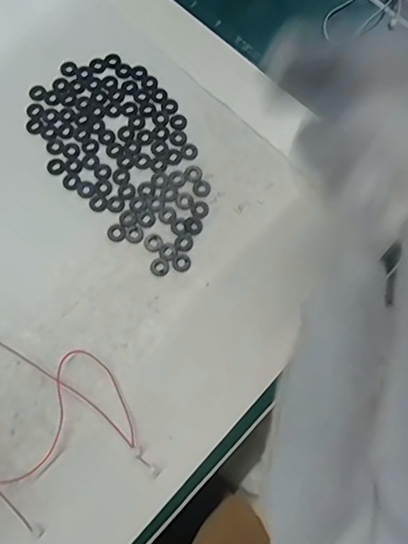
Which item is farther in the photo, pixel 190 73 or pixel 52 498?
pixel 190 73

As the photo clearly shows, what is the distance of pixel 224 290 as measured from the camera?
0.846 ft

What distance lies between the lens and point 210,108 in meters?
0.282

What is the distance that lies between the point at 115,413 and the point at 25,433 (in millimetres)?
47

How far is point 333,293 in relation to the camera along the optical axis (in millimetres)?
245

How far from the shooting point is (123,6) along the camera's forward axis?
0.977 ft

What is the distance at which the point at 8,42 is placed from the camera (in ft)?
0.940

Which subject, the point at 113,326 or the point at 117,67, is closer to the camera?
the point at 113,326

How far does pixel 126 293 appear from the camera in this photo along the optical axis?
0.256 meters

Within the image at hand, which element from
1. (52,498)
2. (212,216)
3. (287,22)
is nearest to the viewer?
(52,498)

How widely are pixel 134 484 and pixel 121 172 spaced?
0.172 metres

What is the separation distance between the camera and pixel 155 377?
0.812ft

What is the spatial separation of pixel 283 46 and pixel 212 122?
7.3 centimetres

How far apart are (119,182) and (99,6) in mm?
130

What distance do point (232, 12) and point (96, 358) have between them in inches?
9.43

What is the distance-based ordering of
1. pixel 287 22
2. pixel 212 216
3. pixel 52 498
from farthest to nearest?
pixel 287 22 → pixel 212 216 → pixel 52 498

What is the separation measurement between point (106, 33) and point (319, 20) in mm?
141

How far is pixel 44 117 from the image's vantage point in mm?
277

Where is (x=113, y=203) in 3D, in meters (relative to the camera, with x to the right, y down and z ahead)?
(-0.053, -0.041, 0.266)

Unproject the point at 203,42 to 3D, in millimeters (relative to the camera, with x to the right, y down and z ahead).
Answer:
(0, -150, 293)

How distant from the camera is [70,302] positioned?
0.837ft

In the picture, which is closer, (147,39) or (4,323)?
(4,323)

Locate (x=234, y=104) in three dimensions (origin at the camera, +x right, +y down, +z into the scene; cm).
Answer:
(1.9, -10.5, 28.2)
